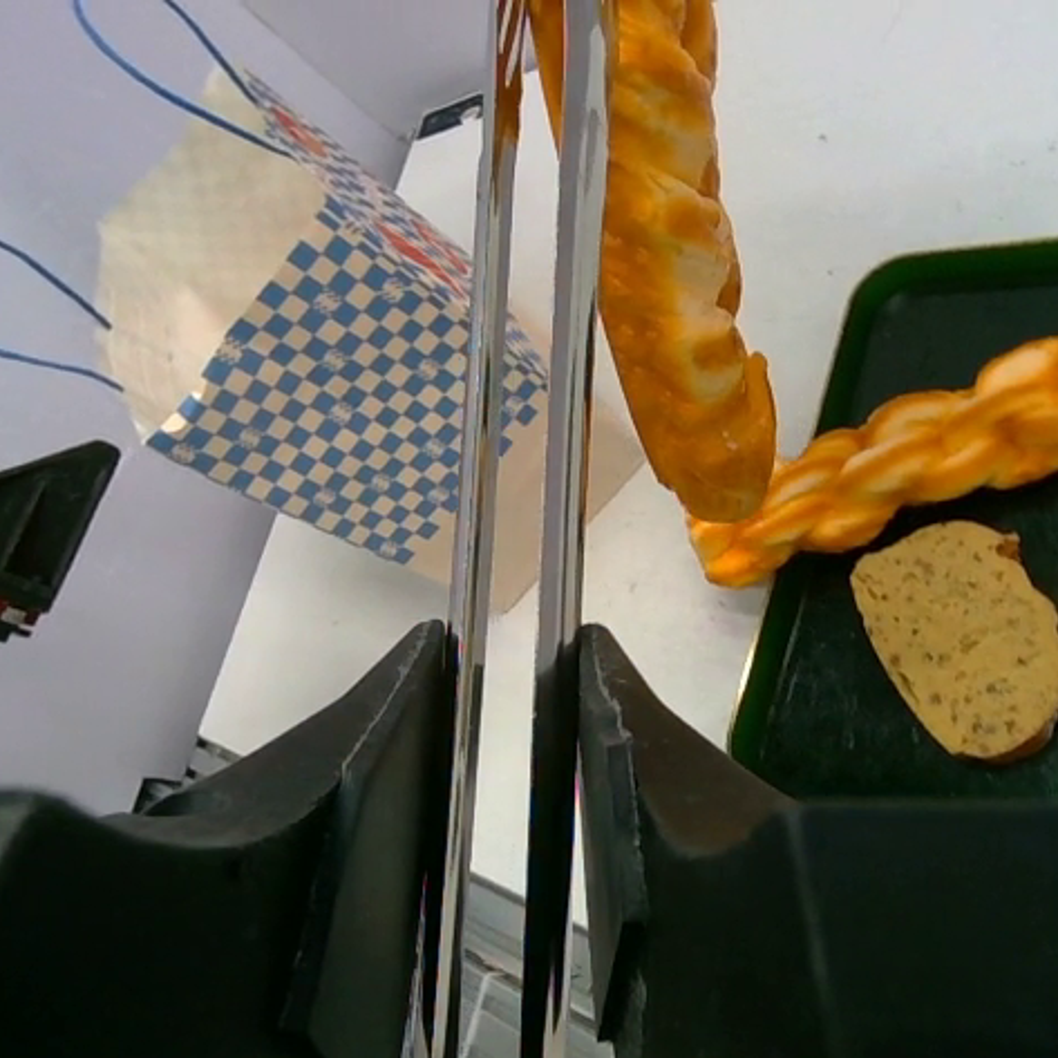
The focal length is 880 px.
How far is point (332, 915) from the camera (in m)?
0.069
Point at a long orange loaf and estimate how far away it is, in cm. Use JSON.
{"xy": [669, 285], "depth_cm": 24.0}
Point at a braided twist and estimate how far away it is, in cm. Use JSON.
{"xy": [1047, 403], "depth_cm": 40.6}
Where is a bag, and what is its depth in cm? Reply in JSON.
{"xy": [287, 307], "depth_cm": 42.0}
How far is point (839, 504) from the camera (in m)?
0.447
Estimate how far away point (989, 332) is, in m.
0.467
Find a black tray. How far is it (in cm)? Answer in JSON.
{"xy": [824, 725], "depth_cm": 45.3}
